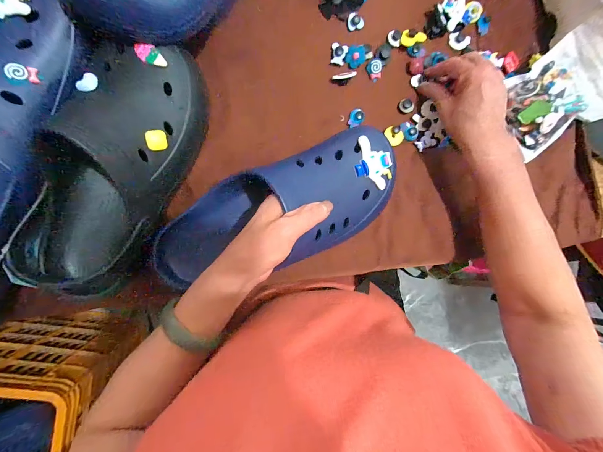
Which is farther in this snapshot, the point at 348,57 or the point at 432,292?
the point at 432,292

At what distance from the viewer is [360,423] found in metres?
0.174

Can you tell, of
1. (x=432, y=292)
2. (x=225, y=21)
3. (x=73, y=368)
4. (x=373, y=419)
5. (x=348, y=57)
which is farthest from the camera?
(x=432, y=292)

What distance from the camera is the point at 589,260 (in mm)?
608

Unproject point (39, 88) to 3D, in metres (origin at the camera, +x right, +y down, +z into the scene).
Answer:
(-0.235, -0.123, 0.251)

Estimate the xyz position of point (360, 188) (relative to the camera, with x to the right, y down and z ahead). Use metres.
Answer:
(0.062, -0.040, 0.297)

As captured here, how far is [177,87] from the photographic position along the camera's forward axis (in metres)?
0.279

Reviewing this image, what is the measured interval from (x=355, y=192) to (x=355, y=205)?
0.013 m

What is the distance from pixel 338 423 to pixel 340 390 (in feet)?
0.071

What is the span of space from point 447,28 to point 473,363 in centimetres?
112.0

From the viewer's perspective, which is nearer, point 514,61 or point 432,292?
point 514,61

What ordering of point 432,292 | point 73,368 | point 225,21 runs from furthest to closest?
point 432,292, point 73,368, point 225,21

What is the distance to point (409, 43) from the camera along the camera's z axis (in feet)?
1.168

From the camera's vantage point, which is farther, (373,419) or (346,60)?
(346,60)

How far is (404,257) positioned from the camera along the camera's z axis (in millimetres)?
365

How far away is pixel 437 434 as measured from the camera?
0.552 ft

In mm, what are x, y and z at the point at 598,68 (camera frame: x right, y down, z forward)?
(353, -187, 333)

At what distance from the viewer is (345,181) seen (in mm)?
290

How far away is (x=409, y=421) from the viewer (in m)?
0.175

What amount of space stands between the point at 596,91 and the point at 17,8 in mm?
609

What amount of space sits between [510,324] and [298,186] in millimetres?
284

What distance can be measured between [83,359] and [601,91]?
1.050m

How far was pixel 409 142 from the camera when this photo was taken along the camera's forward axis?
36.0cm
